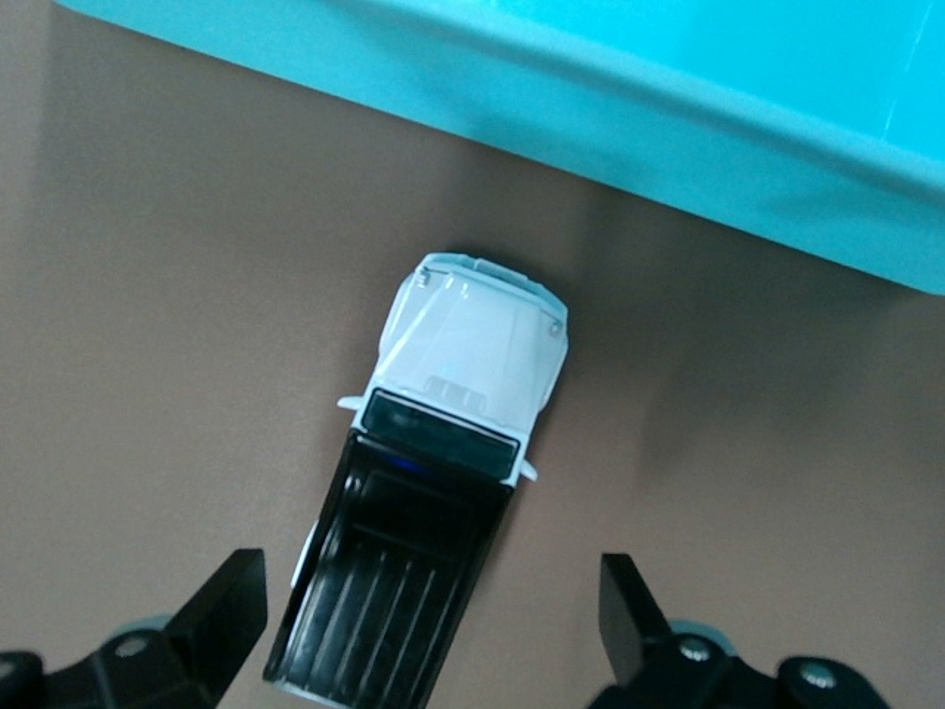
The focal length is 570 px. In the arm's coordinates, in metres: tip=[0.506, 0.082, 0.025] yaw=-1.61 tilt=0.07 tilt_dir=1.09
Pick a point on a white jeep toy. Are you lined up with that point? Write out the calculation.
White jeep toy: pixel (428, 517)
Where the gripper would land: (438, 564)
Error right in the image ≈ -0.002 m
Error up in the image ≈ 0.018 m
Image right, in the arm's axes = (cos(yaw), sin(yaw)) = (cos(-1.61), sin(-1.61)) = (-0.039, -0.999)
Image up, in the arm's axes = (-sin(yaw), cos(yaw)) = (0.999, -0.039)
Move = error right × image right + error up × image up = -0.002 × (-0.039, -0.999) + 0.018 × (0.999, -0.039) = (0.018, 0.001) m
Target = tip + move = (0.506, 0.082) + (0.018, 0.001) = (0.524, 0.083) m
Distance to move = √(0.018² + 0.001²) = 0.018 m
Lined up (within 0.02 m)? 0.018 < 0.02, so yes
